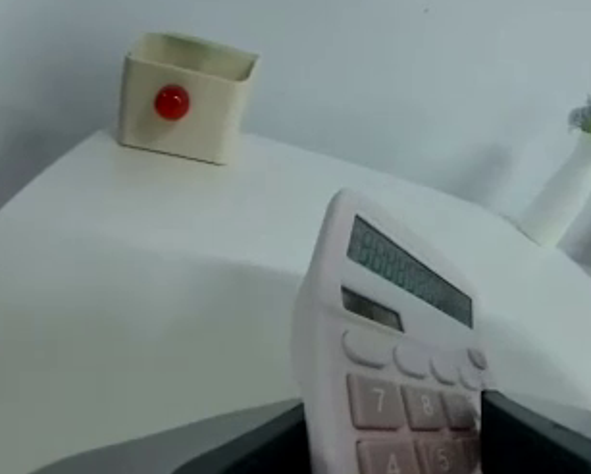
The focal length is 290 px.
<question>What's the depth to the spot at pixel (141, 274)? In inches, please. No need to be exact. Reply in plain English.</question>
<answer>The range from the camera to the spot at pixel (141, 274) is 7 inches.</answer>
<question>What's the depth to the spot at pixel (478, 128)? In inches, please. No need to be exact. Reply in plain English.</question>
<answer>The range from the camera to the spot at pixel (478, 128) is 20 inches.</answer>
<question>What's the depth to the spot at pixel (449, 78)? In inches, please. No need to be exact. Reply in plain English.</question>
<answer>The range from the camera to the spot at pixel (449, 78) is 18 inches.</answer>
